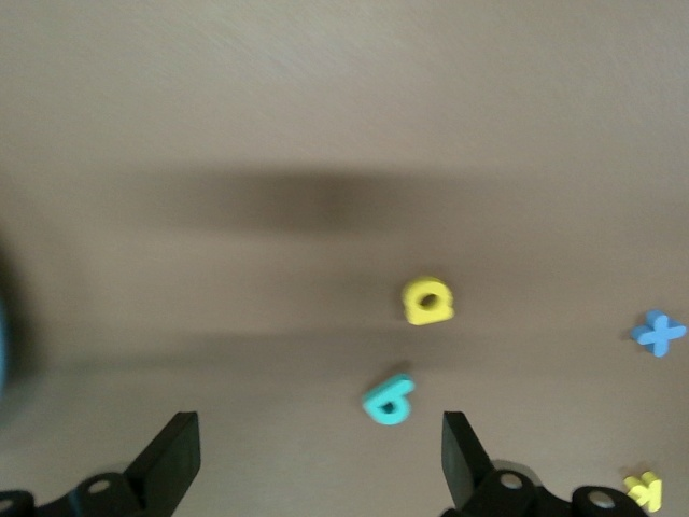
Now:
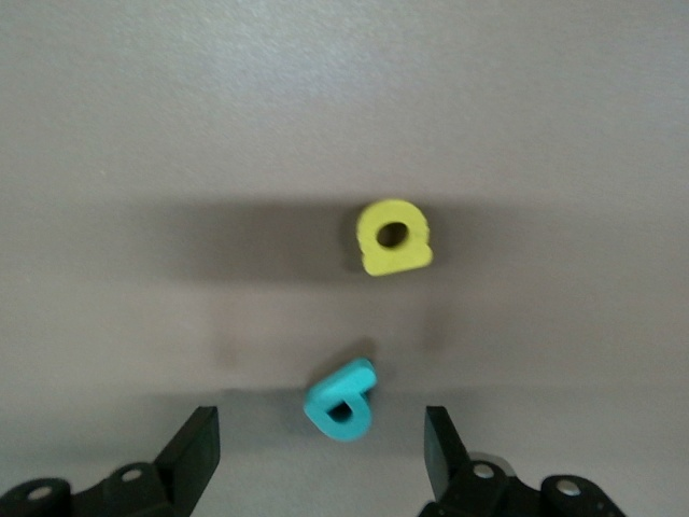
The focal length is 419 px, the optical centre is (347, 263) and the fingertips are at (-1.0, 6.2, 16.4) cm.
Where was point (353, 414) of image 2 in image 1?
[397, 408]
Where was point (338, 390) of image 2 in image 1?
[386, 394]
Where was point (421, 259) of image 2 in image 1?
[447, 315]
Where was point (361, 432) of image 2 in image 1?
[403, 418]
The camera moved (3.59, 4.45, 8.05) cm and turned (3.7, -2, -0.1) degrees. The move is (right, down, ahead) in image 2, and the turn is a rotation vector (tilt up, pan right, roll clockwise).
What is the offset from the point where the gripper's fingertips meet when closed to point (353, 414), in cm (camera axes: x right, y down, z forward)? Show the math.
Same point in image 1: (397, 408)
Lens distortion: small
Corrected for the turn = (397, 408) rotated by (-3.7, 2, 0.1) degrees = (413, 440)
Disparity in x = 413 - 353 = 60 px
Pixels from centre = 413 - 347 = 66 px
Depth = (focal length * move right - pixels from centre * move ahead) / disparity = (419 * 3.59 - 66 * 8.05) / 60 = (1504.21 - 531.3) / 60 = 972.91 / 60 = 16.2 cm
Right of the camera = (x - centre x) * depth / focal length = (353 - 347) * 16.2 / 419 = 0.2 cm
Down from the camera = (y - centre y) * depth / focal length = (414 - 263) * 16.2 / 419 = 5.8 cm
Offset = (right, down, depth) - fingertips = (0.2, 5.8, 16.2) - (-1.0, 6.2, 16.4) = (1.2, -0.4, -0.2) cm
Between the fingers? yes
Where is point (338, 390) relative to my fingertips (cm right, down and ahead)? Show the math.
Same point in image 1: (386, 394)
Lens distortion: small
Corrected for the turn = (386, 394) rotated by (-3.7, 2, 0.1) degrees = (402, 425)
Disparity in x = 402 - 338 = 64 px
Pixels from centre = 402 - 347 = 55 px
Depth = (focal length * move right - pixels from centre * move ahead) / disparity = (419 * 3.59 - 55 * 8.05) / 64 = (1504.21 - 442.75) / 64 = 1061.46 / 64 = 16.6 cm
Right of the camera = (x - centre x) * depth / focal length = (338 - 347) * 16.6 / 419 = -0.4 cm
Down from the camera = (y - centre y) * depth / focal length = (390 - 263) * 16.6 / 419 = 5.0 cm
Offset = (right, down, depth) - fingertips = (-0.4, 5.0, 16.6) - (-1.0, 6.2, 16.4) = (0.6, -1.2, 0.2) cm
Between the fingers? maybe
